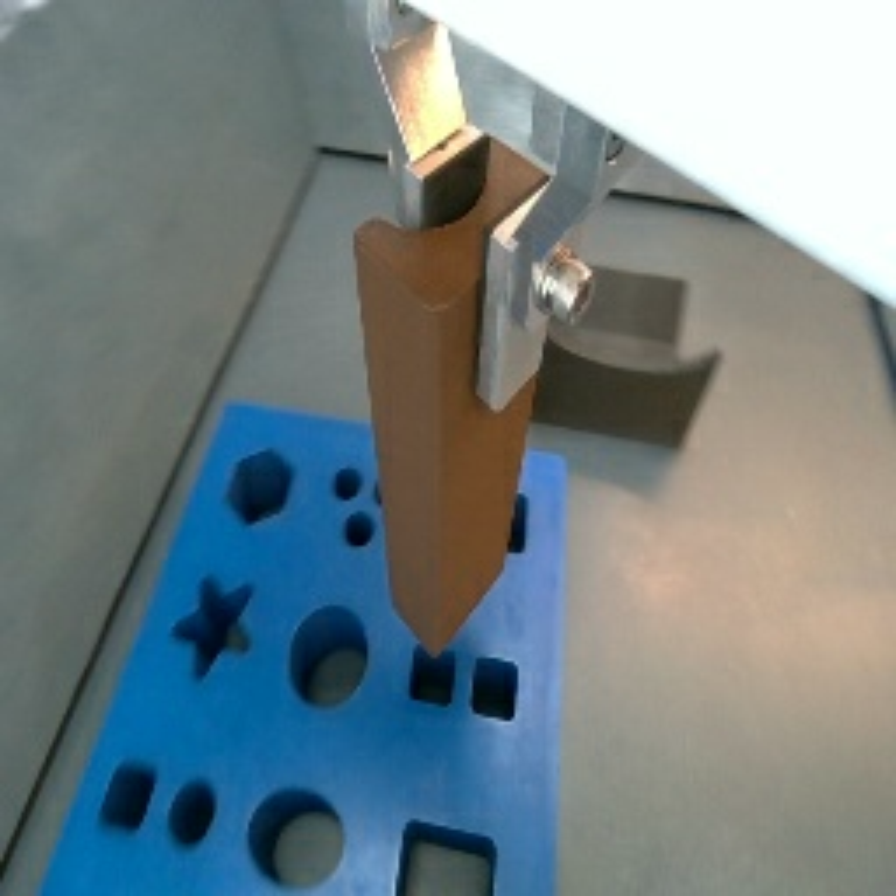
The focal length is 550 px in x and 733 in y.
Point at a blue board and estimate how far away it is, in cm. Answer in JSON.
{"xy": [229, 722], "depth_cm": 27.7}
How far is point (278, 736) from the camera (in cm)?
27.4
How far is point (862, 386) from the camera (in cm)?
43.7
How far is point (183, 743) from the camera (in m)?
0.273
